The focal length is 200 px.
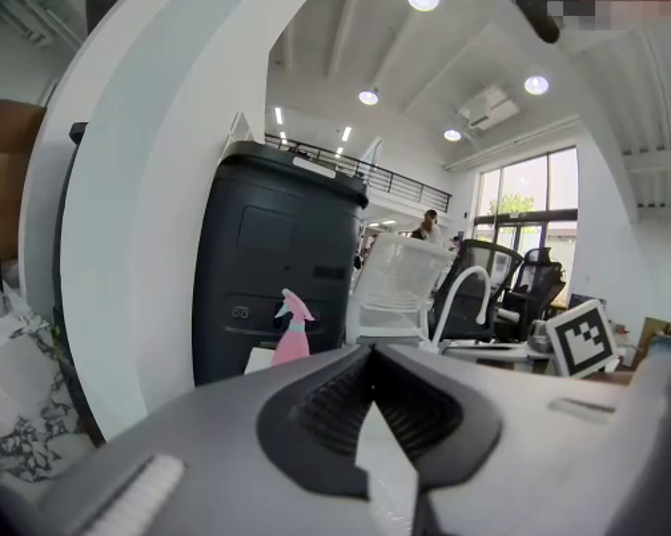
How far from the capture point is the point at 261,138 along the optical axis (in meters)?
2.697

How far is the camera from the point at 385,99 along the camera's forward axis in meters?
4.327

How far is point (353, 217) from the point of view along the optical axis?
2.276 feet

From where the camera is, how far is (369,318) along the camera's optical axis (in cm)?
92.3

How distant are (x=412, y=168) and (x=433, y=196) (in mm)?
1181

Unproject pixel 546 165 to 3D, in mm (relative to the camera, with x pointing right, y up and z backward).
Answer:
(5083, 2465, -2891)

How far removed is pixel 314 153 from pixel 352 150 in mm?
1124

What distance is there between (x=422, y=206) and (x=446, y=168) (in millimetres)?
1631

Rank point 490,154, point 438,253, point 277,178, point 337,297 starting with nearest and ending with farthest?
point 277,178 < point 337,297 < point 438,253 < point 490,154

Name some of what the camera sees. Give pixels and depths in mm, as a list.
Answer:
- pink bottle (294, 327): 413 mm

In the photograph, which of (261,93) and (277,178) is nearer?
(277,178)

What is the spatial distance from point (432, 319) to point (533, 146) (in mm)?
5550

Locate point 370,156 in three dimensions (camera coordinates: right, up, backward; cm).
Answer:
(99.2, 337.2, -541.4)

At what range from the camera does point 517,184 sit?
3.770m

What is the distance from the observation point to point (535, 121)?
244.0 cm

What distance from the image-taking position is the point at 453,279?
96.8 cm

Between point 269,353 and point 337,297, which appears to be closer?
point 269,353

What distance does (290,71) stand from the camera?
12.638ft
